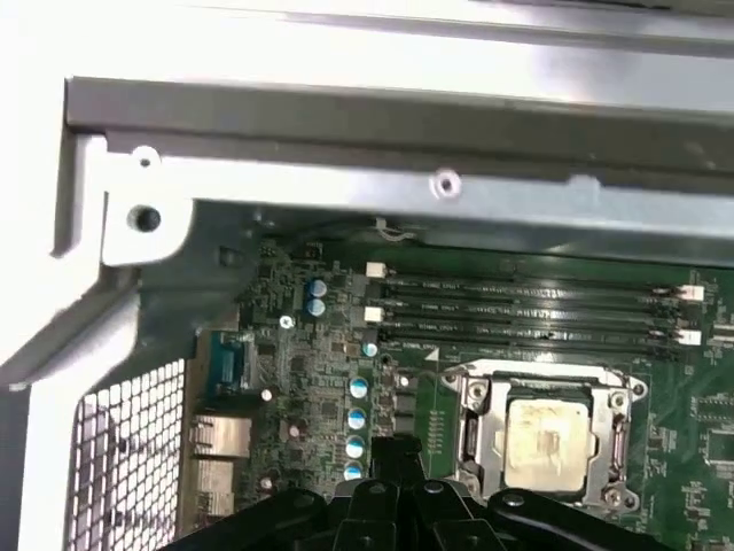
From the camera's point of view, which is nearer: the perforated grille at pixel (127, 460) or the surface at (509, 352)?
The perforated grille at pixel (127, 460) is nearer the lens.
From the camera's point of view, which is nearer: the surface at (715, 325) or the case wall at pixel (401, 172)?
It's the case wall at pixel (401, 172).
Depth of the cpu cover at pixel (473, 428) from the viewer?
Estimated at 21.9 centimetres.
I'd like the distance from the camera to the surface at (47, 194).
That's 7.3 centimetres.
